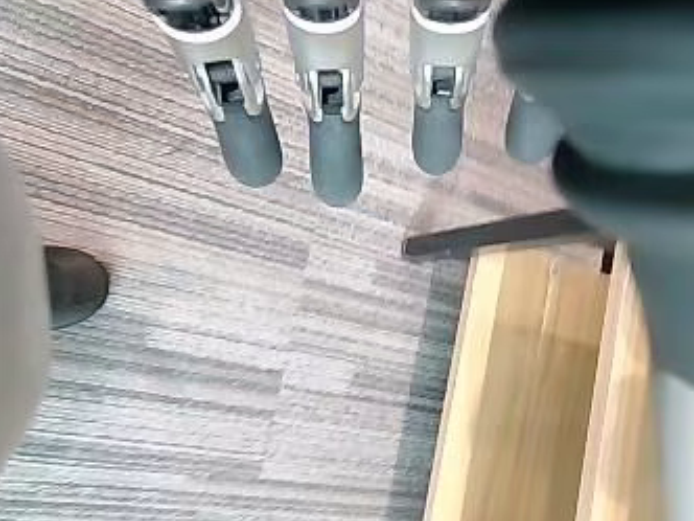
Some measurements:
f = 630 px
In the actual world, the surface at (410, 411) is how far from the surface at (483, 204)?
Just about 236 mm.
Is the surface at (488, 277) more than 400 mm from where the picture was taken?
Yes
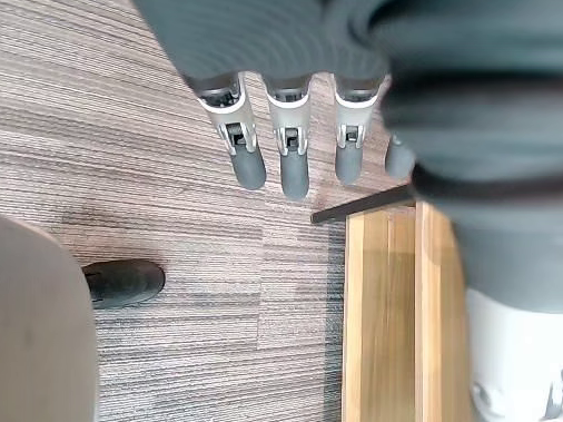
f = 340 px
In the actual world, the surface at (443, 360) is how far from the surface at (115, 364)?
Just about 450 mm.
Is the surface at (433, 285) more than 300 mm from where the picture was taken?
Yes
